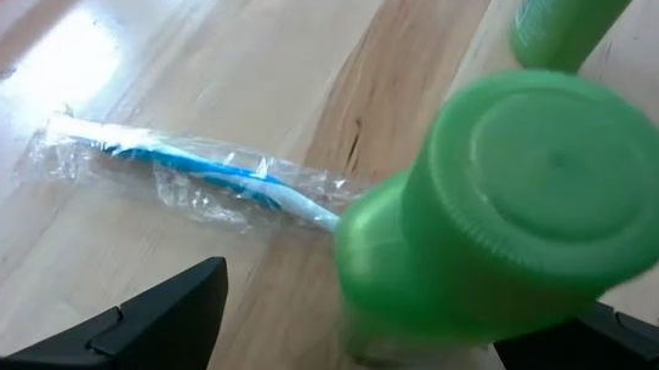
**Check: the wrapped toothbrush at (204, 175) lies to the left of the end effector? Yes or no?**
Yes

**How far ahead along the tool axis is the wrapped toothbrush at (204, 175) from the TCP?**
About 40 mm

**What vertical offset, in the gripper frame, lies between the wrapped toothbrush at (204, 175) and the gripper's approach axis?**
Up 20 mm

